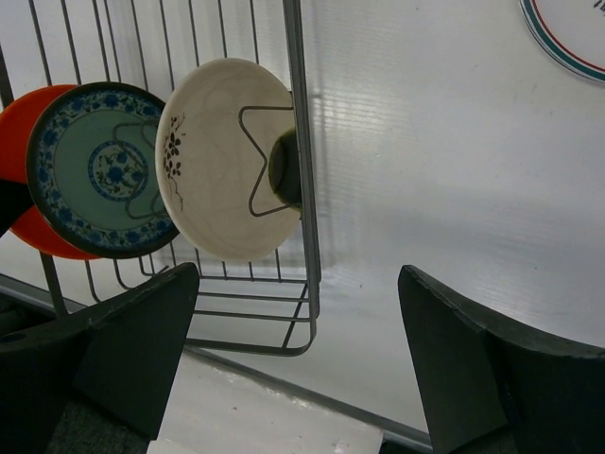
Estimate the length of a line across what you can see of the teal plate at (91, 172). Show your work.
Physical size ≈ 13.4 cm
Edge pixels: (89, 84), (108, 257)
Apparent size = sqrt((108 - 89)^2 + (257 - 84)^2) = 174 px
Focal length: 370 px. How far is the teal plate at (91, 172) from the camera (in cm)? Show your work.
Depth = focal length * physical size / apparent size = 370 * 13.4 / 174 = 28.5 cm
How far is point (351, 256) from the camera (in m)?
0.351
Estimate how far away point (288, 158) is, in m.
0.322
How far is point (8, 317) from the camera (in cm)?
49.4
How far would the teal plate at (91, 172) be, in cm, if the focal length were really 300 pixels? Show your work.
Depth = focal length * physical size / apparent size = 300 * 13.4 / 174 = 23.1 cm
